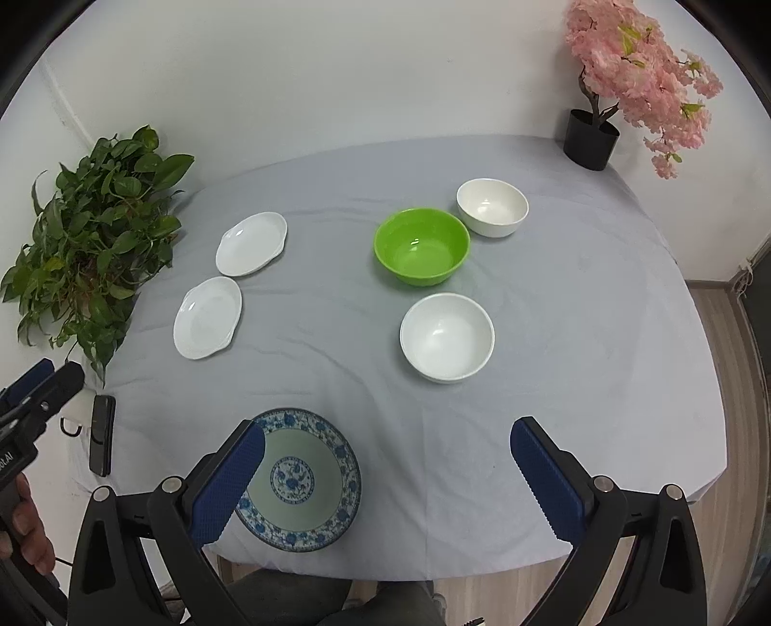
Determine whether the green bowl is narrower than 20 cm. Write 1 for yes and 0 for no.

1

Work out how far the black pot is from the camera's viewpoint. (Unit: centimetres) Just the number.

44.4

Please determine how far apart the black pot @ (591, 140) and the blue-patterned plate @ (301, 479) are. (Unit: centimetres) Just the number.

82.3

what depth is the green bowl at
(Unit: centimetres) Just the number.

41.8

